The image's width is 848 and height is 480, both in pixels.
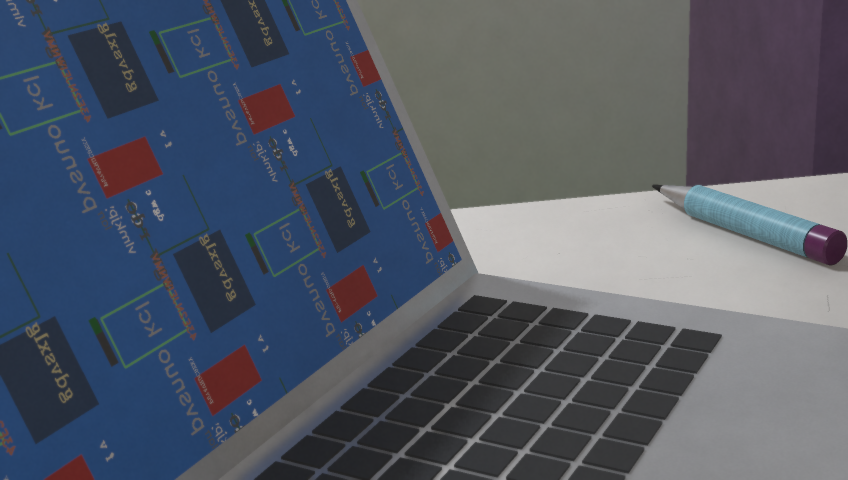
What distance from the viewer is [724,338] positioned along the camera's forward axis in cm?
46.7

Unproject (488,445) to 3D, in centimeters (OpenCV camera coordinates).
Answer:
(2.2, 7.0, 39.8)

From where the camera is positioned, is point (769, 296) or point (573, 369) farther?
point (769, 296)

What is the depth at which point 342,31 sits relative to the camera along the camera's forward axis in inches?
20.26

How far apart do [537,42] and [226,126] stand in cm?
253.5

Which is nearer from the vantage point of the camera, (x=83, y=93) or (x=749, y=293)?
(x=83, y=93)

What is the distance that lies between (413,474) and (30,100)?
0.566 feet

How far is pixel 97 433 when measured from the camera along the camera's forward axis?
0.357 meters

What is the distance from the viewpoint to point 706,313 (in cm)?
49.0

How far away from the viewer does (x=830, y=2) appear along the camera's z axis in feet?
5.289

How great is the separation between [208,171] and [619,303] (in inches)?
7.45

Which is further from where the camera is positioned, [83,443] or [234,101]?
[234,101]

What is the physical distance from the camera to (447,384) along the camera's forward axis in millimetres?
442

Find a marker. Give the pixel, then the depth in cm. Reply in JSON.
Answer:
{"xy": [760, 222], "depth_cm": 58.6}

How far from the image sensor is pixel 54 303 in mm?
357

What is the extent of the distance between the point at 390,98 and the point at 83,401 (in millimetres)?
227

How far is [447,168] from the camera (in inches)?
123.15

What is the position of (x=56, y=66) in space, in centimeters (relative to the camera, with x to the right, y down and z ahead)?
(-12.1, -5.7, 38.3)
